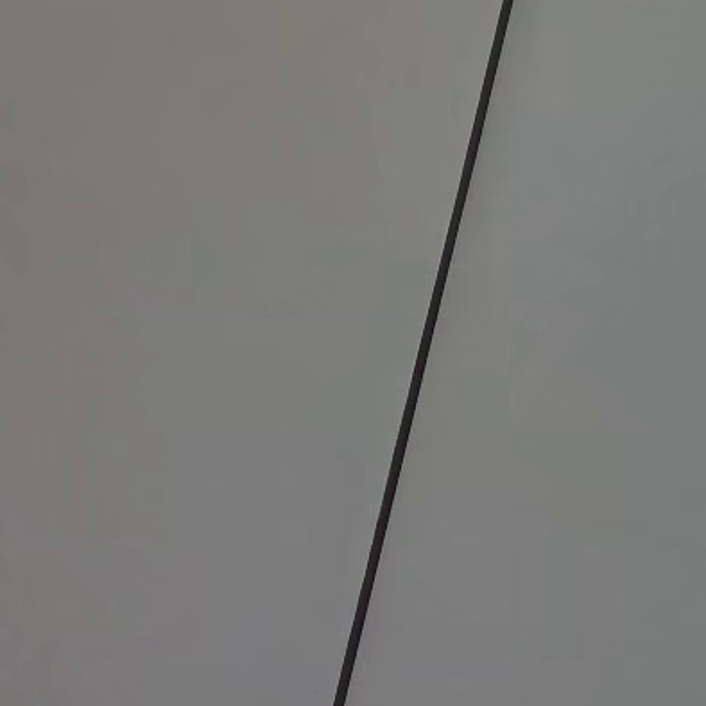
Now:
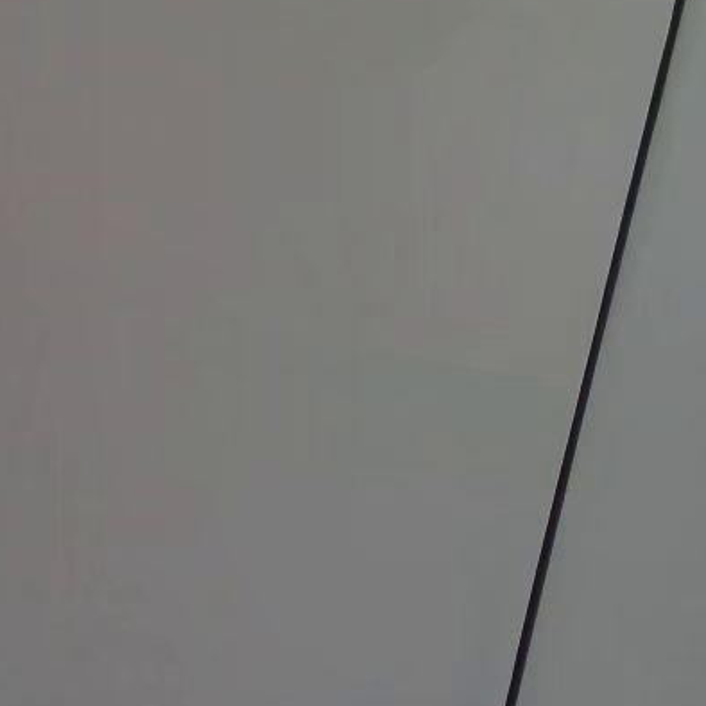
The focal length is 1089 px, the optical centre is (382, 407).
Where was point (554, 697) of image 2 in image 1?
[412, 556]
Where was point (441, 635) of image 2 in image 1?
[300, 499]
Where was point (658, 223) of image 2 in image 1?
[516, 85]
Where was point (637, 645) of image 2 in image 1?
[492, 503]
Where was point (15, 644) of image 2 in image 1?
out of view
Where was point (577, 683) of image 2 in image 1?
[435, 541]
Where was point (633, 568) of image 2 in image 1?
[489, 429]
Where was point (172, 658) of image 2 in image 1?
[28, 530]
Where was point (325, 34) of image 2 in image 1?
out of view
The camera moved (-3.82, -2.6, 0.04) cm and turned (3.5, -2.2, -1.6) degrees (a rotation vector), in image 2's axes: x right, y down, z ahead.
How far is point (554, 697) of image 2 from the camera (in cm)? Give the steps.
Same point in image 1: (412, 556)
Lens distortion: small
With the camera's turn undone = (412, 556) rotated by (-3.5, 2.2, 1.6) degrees = (449, 626)
Shift in x = 449 - 554 = -105 px
Pixels from centre = 449 - 382 = 67 px
Depth = (focal length * move right - pixels from centre * move ahead) / shift = (1089 * (-3.82) - 67 * 0.04) / (-105) = (-4159.98 - 2.68) / (-105) = -4162.66 / (-105) = 39.6 cm
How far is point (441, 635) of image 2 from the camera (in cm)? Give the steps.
Same point in image 1: (300, 499)
Lens distortion: small
With the camera's turn undone = (300, 499) rotated by (-3.5, 2.2, 1.6) degrees = (338, 564)
Shift in x = 338 - 441 = -103 px
Pixels from centre = 338 - 382 = -44 px
Depth = (focal length * move right - pixels from centre * move ahead) / shift = (1089 * (-3.82) - (-44) * 0.04) / (-103) = (-4159.98 - (-1.76)) / (-103) = -4158.22 / (-103) = 40.4 cm
